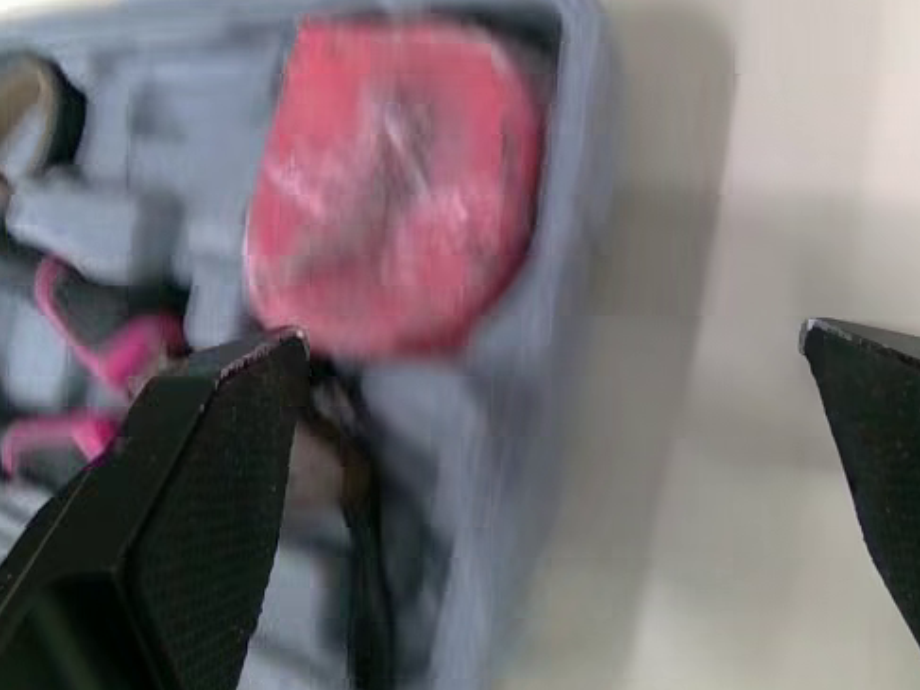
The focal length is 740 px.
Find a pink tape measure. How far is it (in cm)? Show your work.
Location: (390, 191)
Opposite edges: (365, 360), (427, 21)
Size in the image = sqrt((427 - 365)**2 + (360 - 21)**2) = 345 px
Physical size ~ 5.7 cm
Depth = focal length * physical size / size in the image = 740 * 5.7 / 345 = 12.2 cm
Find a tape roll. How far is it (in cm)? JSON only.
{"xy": [16, 118], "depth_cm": 20.9}
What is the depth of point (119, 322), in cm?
15.9
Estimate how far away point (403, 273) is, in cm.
11.8
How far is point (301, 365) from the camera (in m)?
0.104
